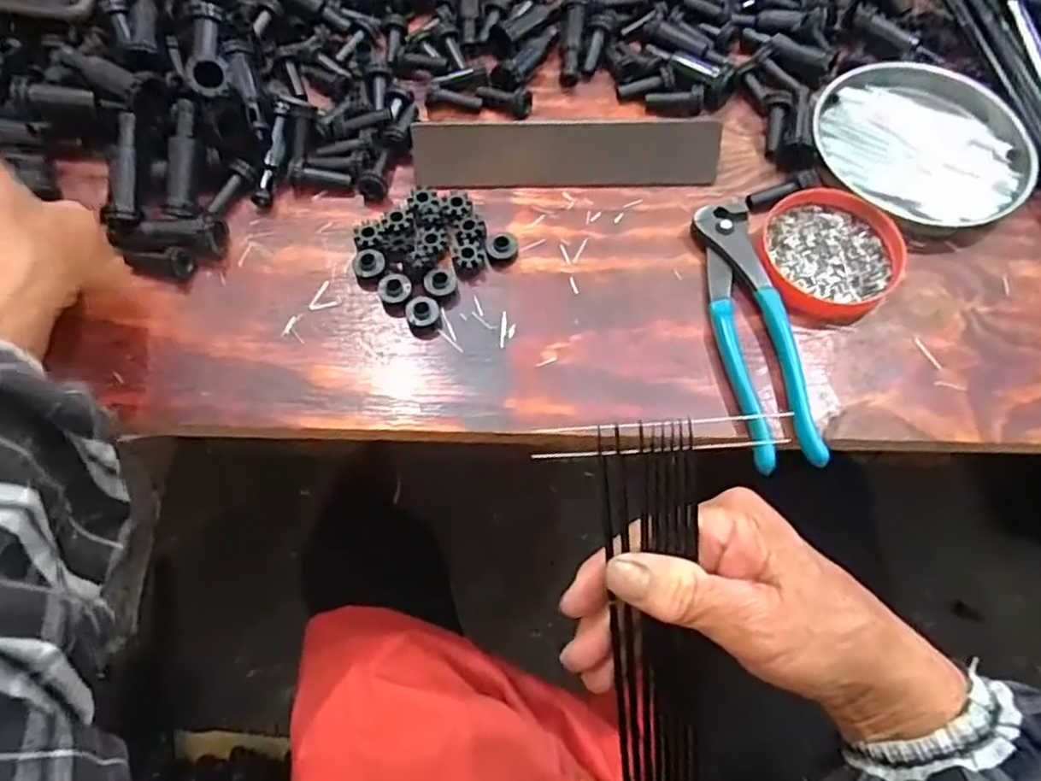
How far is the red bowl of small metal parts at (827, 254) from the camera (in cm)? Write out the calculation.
Edges: (758, 254), (906, 254)
Real span parallel to the image plane ≈ 8.6 cm
Span in pixels = 906 - 758 = 148 px
Focal length ≈ 670 px
Depth = focal length · real span / span in pixels = 670 · 8.6 / 148 = 38.9 cm
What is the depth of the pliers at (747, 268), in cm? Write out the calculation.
Edges: (734, 203), (813, 466)
Real span parallel to the image plane ≈ 15.2 cm
Span in pixels = √((813 - 734)² + (466 - 203)²) = 275 px
Depth = focal length · real span / span in pixels = 670 · 15.2 / 275 = 37.0 cm
